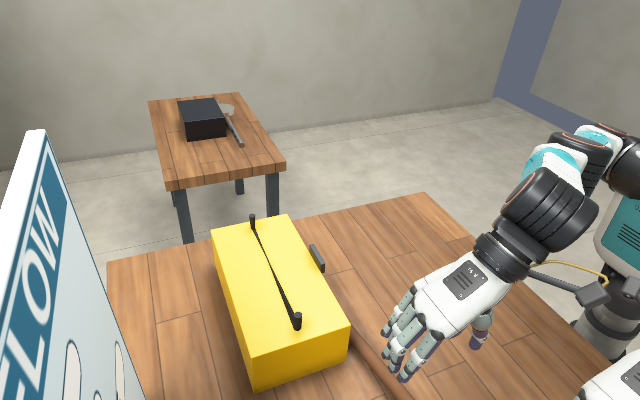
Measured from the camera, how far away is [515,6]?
371.6cm

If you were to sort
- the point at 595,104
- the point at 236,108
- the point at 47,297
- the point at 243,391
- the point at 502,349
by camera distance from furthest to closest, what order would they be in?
the point at 595,104 → the point at 236,108 → the point at 502,349 → the point at 243,391 → the point at 47,297

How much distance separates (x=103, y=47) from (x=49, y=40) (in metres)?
0.291

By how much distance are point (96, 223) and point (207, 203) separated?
63.9cm

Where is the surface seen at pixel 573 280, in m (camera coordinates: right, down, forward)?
(1.360, 0.432, 2.186)

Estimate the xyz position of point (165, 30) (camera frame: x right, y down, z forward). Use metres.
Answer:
(-1.025, -1.125, 2.705)

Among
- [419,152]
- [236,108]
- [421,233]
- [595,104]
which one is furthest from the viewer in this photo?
[595,104]

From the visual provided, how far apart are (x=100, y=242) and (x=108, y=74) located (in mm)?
1182

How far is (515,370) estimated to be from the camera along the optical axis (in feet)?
2.828

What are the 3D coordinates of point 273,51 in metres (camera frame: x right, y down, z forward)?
(-0.350, -1.118, 3.068)

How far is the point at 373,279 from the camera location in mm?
1057

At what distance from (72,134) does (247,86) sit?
4.174 feet

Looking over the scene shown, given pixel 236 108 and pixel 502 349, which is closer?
pixel 502 349

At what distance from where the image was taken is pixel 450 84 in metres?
3.921

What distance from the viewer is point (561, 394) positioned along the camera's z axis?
82.3 cm

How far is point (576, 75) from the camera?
13.220ft

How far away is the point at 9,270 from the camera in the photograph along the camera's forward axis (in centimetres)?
27.9

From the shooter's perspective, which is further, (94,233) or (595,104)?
(595,104)

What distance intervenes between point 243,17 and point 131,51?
2.578ft

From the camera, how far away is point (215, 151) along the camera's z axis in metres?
1.790

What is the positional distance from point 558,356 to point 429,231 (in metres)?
0.459

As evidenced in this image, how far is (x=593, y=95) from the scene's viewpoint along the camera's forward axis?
3.914m

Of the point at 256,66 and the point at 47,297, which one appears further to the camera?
the point at 256,66
